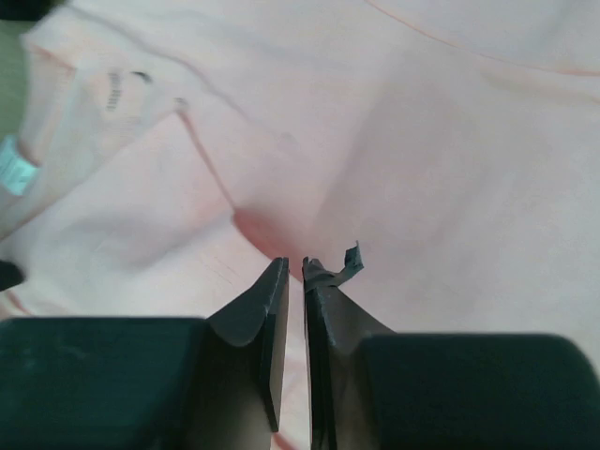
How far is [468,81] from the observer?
17.7 cm

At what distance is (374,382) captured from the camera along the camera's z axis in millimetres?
36

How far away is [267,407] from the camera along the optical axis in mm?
87

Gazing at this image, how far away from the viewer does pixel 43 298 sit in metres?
0.252

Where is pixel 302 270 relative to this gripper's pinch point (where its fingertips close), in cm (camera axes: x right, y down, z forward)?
(0.3, 0.7, 5.3)

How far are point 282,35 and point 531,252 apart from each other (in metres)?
0.169

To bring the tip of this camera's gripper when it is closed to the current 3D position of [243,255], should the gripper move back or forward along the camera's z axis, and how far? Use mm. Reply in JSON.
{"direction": "forward", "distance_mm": 62}

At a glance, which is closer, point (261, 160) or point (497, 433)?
point (497, 433)

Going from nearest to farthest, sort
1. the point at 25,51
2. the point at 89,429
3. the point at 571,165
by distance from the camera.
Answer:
the point at 89,429, the point at 571,165, the point at 25,51

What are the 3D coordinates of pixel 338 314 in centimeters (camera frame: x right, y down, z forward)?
(0.9, 2.2, 9.0)

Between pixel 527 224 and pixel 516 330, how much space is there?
0.170ft

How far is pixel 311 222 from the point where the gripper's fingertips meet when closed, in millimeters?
55

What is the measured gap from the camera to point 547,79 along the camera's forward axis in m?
0.168

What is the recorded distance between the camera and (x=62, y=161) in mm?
238

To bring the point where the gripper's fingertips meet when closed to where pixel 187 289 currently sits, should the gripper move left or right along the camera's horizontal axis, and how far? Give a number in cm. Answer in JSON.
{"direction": "left", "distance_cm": 6.6}

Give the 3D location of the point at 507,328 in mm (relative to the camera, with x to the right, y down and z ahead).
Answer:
(101, 51, 178)

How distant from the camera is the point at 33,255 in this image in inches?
9.92

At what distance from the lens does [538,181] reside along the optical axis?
171 millimetres

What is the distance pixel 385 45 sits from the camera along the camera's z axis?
0.608ft

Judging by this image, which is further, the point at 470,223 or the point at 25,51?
the point at 25,51

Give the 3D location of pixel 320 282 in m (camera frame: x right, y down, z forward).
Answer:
(0.006, 0.018, 0.116)

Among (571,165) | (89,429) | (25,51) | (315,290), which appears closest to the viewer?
(89,429)

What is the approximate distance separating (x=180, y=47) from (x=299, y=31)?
72mm

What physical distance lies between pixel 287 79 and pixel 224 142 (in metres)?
0.050

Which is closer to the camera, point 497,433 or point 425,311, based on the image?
point 497,433

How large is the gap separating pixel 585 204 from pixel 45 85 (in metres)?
0.322
